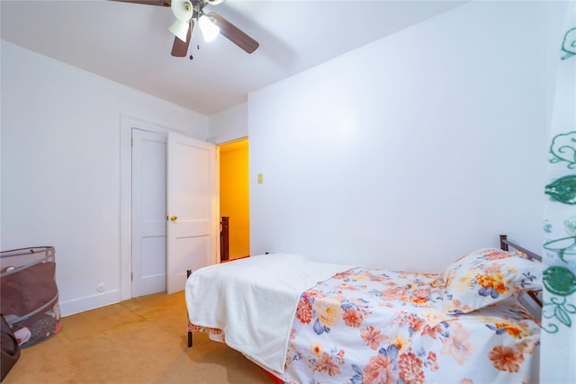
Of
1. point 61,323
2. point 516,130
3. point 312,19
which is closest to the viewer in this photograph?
point 516,130

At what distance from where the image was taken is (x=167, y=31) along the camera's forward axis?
195cm

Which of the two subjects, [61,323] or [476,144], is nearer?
[476,144]

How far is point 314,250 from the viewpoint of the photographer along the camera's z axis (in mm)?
2379

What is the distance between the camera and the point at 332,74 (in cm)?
234

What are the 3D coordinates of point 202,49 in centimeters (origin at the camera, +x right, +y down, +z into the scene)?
(-77, -129, 216)

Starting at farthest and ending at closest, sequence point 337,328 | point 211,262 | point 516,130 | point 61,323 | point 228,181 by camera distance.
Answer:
point 228,181 > point 211,262 > point 61,323 > point 516,130 > point 337,328

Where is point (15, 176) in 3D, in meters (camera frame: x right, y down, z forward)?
(-2.40, -0.14, 2.11)

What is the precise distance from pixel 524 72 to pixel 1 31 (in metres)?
3.94

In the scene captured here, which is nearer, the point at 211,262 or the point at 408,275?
the point at 408,275

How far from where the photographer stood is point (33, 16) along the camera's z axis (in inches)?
71.1

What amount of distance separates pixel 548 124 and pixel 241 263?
2.25 metres

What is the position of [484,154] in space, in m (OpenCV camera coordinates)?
(1.35, -0.26, 1.64)

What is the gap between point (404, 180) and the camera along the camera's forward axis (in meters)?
1.92

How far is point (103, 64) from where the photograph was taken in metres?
2.42

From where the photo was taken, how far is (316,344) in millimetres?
1249

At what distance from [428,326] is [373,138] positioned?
150cm

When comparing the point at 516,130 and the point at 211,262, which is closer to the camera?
the point at 516,130

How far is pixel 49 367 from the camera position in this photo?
1585 mm

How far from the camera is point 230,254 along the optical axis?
208 inches

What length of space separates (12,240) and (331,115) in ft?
10.0

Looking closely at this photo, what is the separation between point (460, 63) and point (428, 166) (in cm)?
77

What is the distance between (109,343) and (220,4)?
2.67 m
